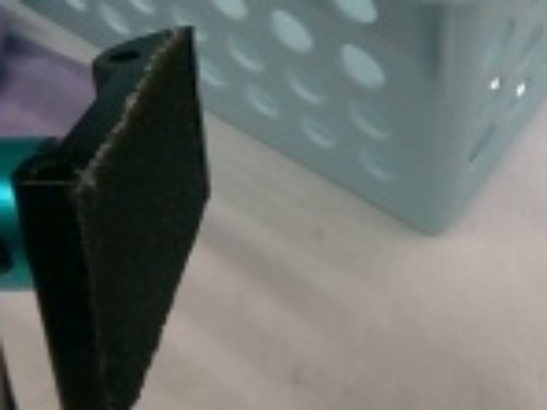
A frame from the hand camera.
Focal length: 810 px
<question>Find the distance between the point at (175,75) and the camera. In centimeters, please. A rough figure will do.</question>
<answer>~10 centimeters</answer>
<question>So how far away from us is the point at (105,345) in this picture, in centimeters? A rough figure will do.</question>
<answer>~8 centimeters</answer>
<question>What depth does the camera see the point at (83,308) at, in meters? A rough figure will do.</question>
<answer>~0.08 meters</answer>
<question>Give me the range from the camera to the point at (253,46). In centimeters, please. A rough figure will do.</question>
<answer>~15 centimeters</answer>
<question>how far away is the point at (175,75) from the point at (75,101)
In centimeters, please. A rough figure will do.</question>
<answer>~11 centimeters</answer>
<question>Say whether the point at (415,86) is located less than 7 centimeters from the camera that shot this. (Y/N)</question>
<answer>N</answer>
